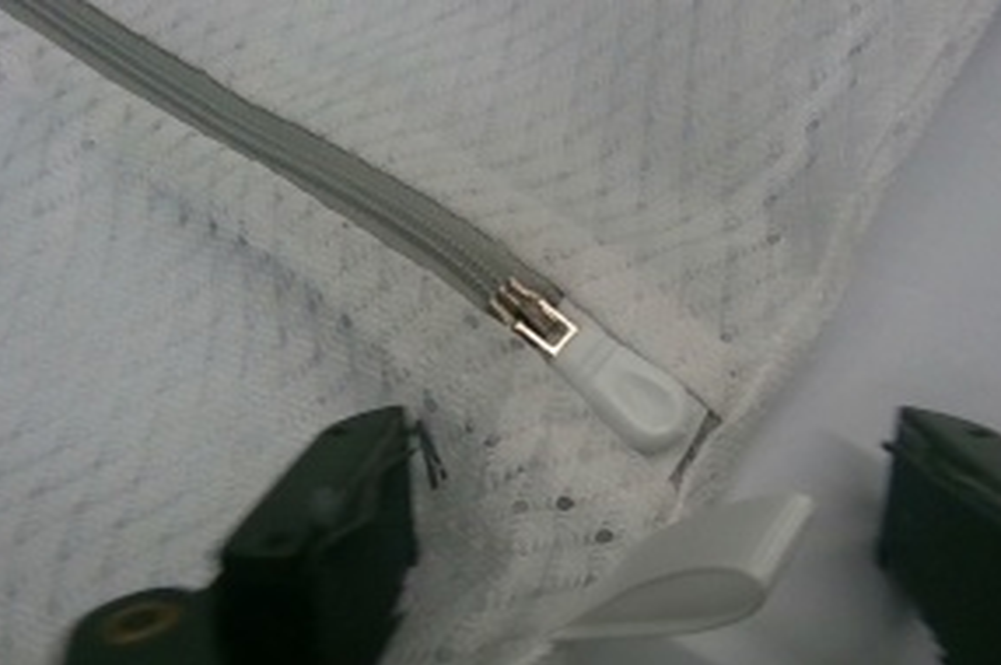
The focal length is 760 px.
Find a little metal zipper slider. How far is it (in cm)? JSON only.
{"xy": [628, 390], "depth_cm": 9.5}
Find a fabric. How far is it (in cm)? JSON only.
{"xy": [124, 316], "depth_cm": 10.9}
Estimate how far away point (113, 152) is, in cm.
12.5
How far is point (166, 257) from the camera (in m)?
0.107
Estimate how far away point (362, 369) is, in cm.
9.9
